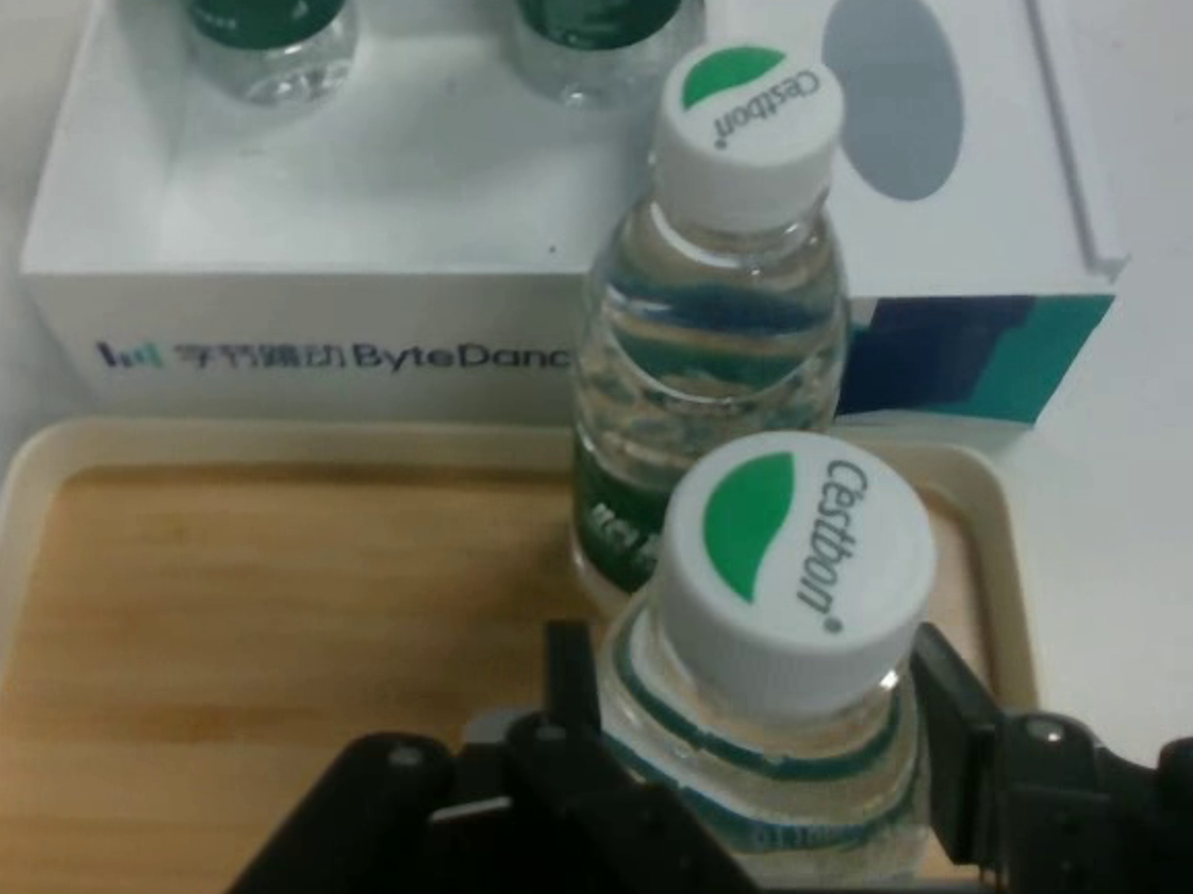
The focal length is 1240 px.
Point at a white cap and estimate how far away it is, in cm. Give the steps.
Location: (750, 124)
Edge pixels: (732, 233), (763, 47)
Span in the image = sqrt((763 - 732)^2 + (233 - 47)^2) = 189 px
Physical span ≈ 3.3 cm
Distance from the camera = focal length * physical span / span in the image = 1240 * 3.3 / 189 = 21.7 cm
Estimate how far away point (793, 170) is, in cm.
21.3
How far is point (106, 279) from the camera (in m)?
0.35
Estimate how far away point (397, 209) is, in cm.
45.1
